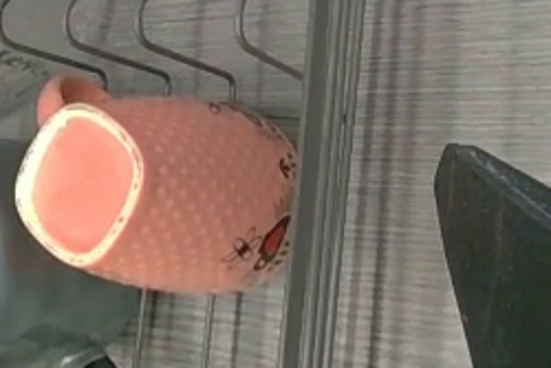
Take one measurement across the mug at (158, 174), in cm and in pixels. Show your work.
Physical size ≈ 5.7 cm
Edge pixels: (140, 285), (172, 98)
Apparent size = √((172 − 140)² + (285 − 98)²) = 190 px
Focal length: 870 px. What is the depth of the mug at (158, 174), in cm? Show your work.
Distance = focal length × physical size / apparent size = 870 × 5.7 / 190 = 26.1 cm
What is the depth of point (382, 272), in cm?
31.1
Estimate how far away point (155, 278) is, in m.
0.26
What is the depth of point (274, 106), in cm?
34.3
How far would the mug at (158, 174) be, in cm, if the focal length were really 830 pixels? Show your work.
Distance = focal length × physical size / apparent size = 830 × 5.7 / 190 = 24.9 cm
